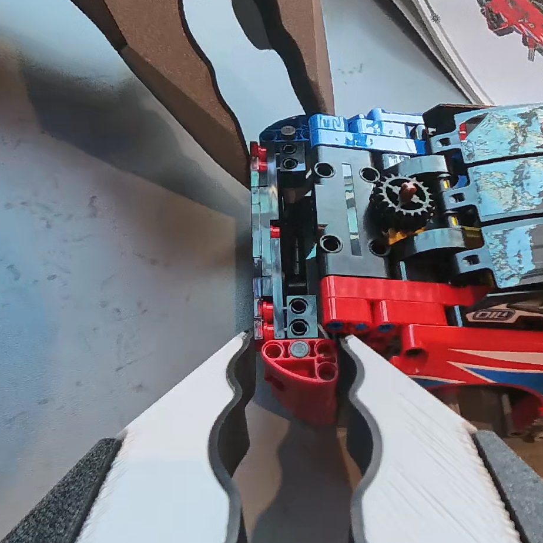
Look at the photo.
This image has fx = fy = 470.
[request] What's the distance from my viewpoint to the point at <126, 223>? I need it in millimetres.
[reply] It's about 224 mm away.
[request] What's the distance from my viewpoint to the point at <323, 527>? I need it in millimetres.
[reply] It's about 145 mm away.
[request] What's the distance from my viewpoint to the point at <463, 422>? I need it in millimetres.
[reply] It's about 92 mm away.
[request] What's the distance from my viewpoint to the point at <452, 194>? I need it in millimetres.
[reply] It's about 163 mm away.
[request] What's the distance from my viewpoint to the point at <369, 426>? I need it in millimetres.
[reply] It's about 93 mm away.
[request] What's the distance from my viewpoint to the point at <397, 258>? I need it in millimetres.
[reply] It's about 157 mm away.
